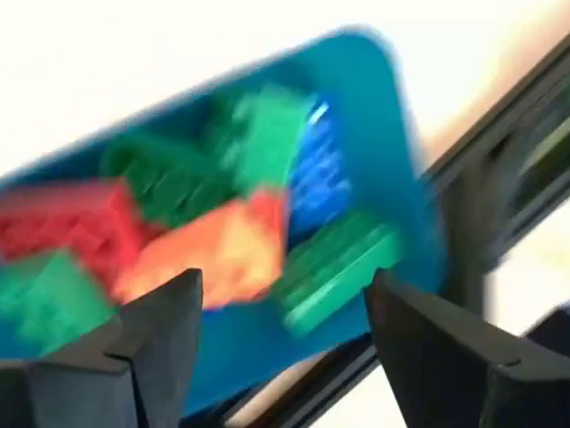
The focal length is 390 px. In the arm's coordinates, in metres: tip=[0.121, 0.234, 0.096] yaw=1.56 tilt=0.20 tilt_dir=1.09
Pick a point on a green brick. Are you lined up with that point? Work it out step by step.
Green brick: pixel (181, 184)
Going straight down, the gripper lands at: (256, 211)
Offset right in the image ~ -0.028 m
Offset up in the image ~ 0.007 m
Image right, in the arm's axes = (cos(yaw), sin(yaw)) = (cos(1.56), sin(1.56)) = (0.011, 1.000)
Image up, in the arm's axes = (-sin(yaw), cos(yaw)) = (-1.000, 0.011)
Move = offset right * image right + offset up * image up = -0.028 * (0.011, 1.000) + 0.007 * (-1.000, 0.011) = (-0.007, -0.028) m
Target = tip + move = (0.121, 0.234) + (-0.007, -0.028) = (0.114, 0.206) m
Distance to move = sqrt((-0.007)**2 + (-0.028)**2) = 0.029 m
Lined up (within 0.02 m)? 0.029 >= 0.02, so no
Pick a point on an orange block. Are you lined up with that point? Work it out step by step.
Orange block: pixel (228, 244)
Going straight down, the gripper lands at: (256, 211)
Offset right in the image ~ -0.012 m
Offset up in the image ~ -0.011 m
Image right, in the arm's axes = (cos(yaw), sin(yaw)) = (cos(1.56), sin(1.56)) = (0.011, 1.000)
Image up, in the arm's axes = (-sin(yaw), cos(yaw)) = (-1.000, 0.011)
Move = offset right * image right + offset up * image up = -0.012 * (0.011, 1.000) + (-0.011) * (-1.000, 0.011) = (0.011, -0.012) m
Target = tip + move = (0.121, 0.234) + (0.011, -0.012) = (0.132, 0.222) m
Distance to move = sqrt(0.011**2 + (-0.012)**2) = 0.016 m
Lined up (within 0.02 m)? 0.016 < 0.02, so yes
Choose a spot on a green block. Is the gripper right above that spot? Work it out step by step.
Green block: pixel (336, 260)
Going straight down, the gripper lands at: (256, 211)
Offset right in the image ~ 0.039 m
Offset up in the image ~ -0.033 m
Image right, in the arm's axes = (cos(yaw), sin(yaw)) = (cos(1.56), sin(1.56)) = (0.011, 1.000)
Image up, in the arm's axes = (-sin(yaw), cos(yaw)) = (-1.000, 0.011)
Move = offset right * image right + offset up * image up = 0.039 * (0.011, 1.000) + (-0.033) * (-1.000, 0.011) = (0.033, 0.039) m
Target = tip + move = (0.121, 0.234) + (0.033, 0.039) = (0.154, 0.273) m
Distance to move = sqrt(0.033**2 + 0.039**2) = 0.051 m
Lined up (within 0.02 m)? 0.051 >= 0.02, so no
